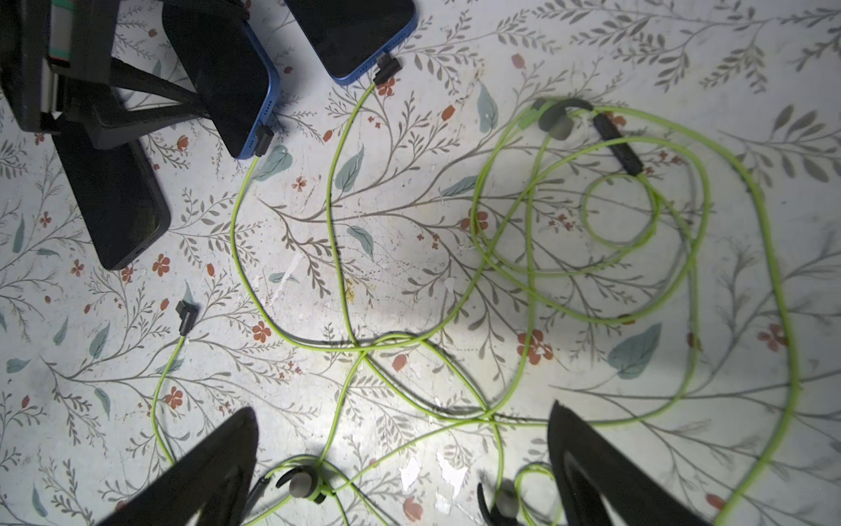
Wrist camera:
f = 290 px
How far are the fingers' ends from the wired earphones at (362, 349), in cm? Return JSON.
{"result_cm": 9.7}

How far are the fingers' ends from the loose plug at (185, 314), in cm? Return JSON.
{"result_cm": 20.4}

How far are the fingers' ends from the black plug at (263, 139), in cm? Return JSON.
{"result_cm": 19.2}

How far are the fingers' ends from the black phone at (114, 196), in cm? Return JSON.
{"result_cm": 29.6}

